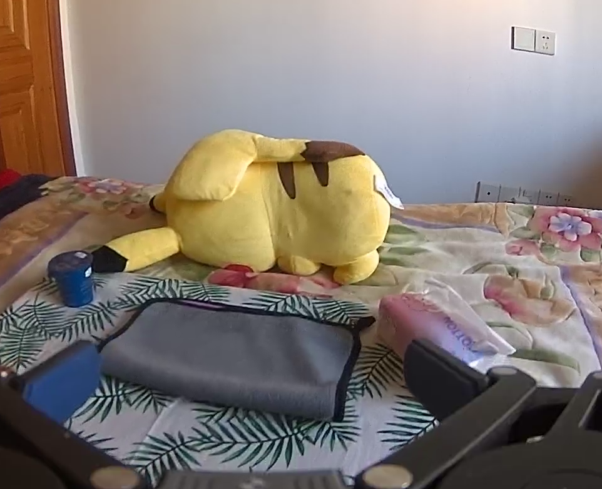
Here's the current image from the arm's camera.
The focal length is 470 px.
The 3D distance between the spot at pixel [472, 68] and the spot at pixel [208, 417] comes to 150.3 cm.
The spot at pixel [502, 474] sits 5.6 cm from the camera.
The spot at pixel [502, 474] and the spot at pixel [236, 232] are 70.3 cm apart.
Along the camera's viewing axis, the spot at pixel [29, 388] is 8.3 cm out.
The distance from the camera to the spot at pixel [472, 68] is 149.9 cm.
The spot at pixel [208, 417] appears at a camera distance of 45.0 cm.
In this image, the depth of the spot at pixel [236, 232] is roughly 74.5 cm.
